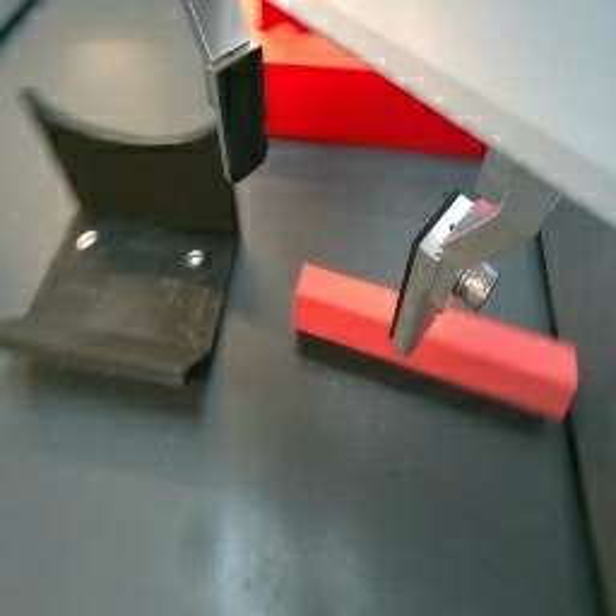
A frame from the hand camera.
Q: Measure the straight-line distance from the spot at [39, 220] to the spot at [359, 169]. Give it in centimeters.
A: That's roughly 24.0 cm.
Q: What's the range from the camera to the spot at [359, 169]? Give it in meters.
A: Its depth is about 0.295 m.
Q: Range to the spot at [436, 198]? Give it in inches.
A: Roughly 11.1 in.
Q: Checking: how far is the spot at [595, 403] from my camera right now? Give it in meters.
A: I'd say 0.198 m.
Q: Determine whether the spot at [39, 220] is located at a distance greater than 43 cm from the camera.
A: no
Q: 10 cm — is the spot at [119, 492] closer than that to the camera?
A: no
